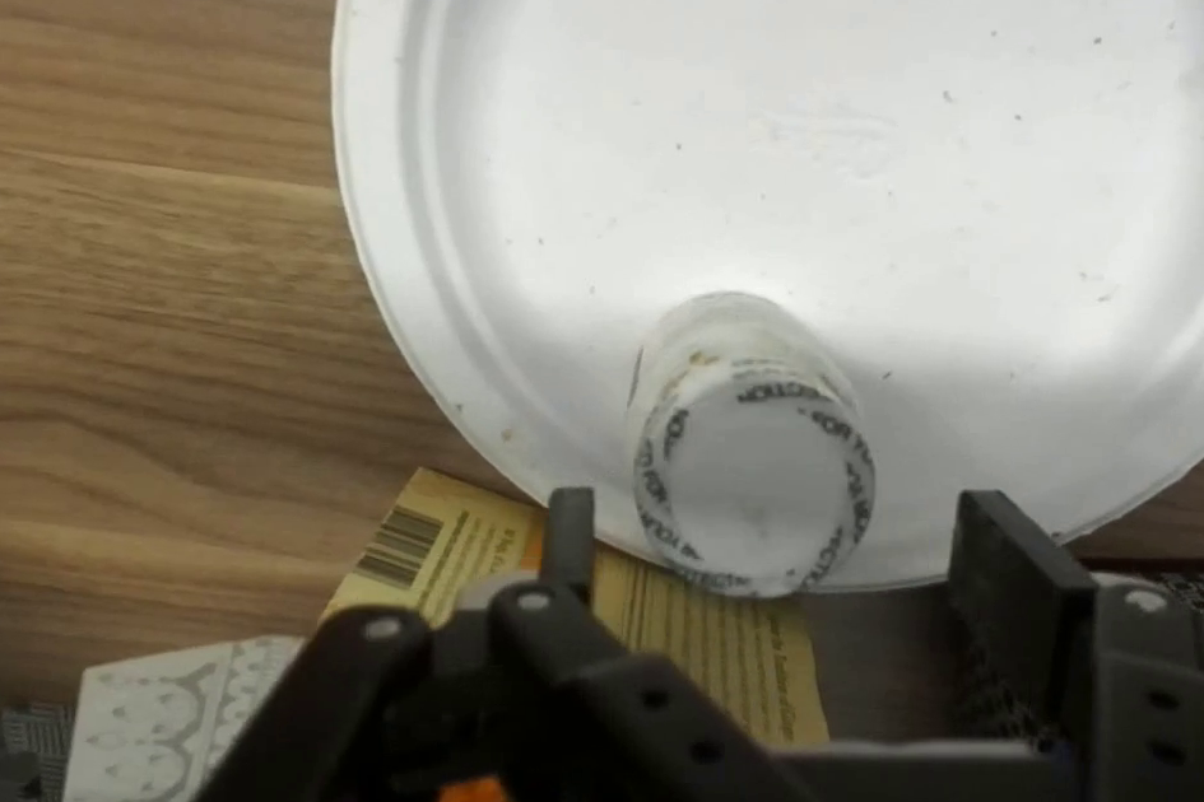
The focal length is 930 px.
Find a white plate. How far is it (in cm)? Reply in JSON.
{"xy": [1030, 155], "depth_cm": 21.1}
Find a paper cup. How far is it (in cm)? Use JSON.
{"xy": [752, 465], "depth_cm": 15.2}
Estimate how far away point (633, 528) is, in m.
0.235
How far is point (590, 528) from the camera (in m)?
0.142
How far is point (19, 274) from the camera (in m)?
0.244
